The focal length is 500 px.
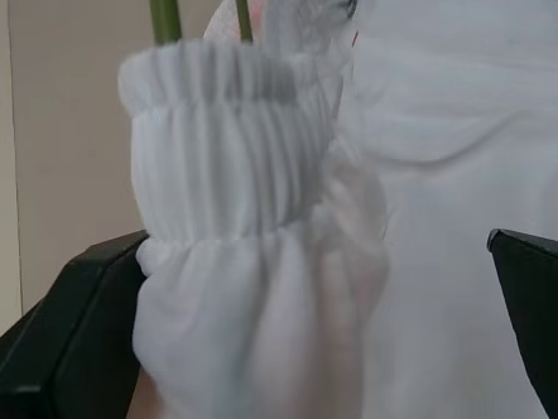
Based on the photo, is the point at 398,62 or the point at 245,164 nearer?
the point at 245,164

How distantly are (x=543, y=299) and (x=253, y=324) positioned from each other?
2.06 inches

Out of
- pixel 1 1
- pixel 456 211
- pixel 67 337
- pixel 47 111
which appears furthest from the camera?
pixel 1 1

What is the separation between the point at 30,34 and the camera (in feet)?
1.553

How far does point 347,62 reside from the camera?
27.0 cm

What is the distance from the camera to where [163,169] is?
0.072 m

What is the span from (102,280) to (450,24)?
0.763 feet

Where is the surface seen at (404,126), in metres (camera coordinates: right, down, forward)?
(0.061, -0.040, 0.243)

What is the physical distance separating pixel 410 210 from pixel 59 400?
188mm

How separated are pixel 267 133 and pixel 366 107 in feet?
0.625

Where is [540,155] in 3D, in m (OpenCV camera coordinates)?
(0.112, -0.023, 0.211)

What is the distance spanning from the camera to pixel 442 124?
23.6 cm

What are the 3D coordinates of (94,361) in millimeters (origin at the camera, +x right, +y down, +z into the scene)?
(-25, 20, 65)

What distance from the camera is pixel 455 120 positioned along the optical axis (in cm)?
23.4

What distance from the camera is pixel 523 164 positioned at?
0.213 meters

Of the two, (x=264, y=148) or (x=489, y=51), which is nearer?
(x=264, y=148)

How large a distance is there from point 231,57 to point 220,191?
0.020m

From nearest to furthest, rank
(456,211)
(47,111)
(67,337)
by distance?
(67,337) < (456,211) < (47,111)

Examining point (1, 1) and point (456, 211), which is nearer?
point (456, 211)

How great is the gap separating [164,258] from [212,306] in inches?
0.46

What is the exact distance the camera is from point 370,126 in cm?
24.9

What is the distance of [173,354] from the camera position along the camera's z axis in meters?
0.068

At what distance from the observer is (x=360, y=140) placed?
247 mm
